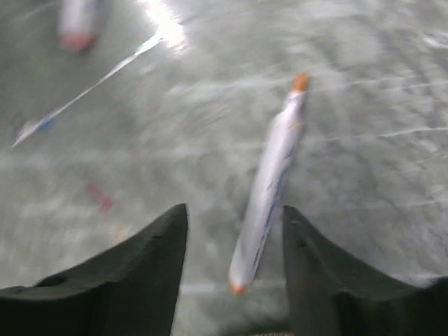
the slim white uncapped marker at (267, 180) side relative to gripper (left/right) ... Right
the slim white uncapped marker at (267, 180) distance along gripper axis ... 0.027 m
